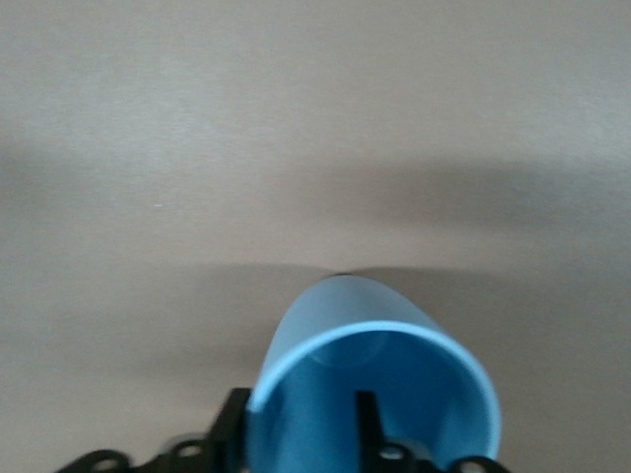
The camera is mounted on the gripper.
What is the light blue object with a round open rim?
It is a cup.
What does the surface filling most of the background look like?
It is a plain, smooth greyish-beige surface with soft shadows on it.
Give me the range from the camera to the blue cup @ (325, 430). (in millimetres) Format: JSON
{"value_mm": 192}
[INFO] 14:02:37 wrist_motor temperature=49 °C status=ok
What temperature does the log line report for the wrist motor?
The log line reports a wrist motor temperature of 49 °C.
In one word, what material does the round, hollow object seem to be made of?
Plastic
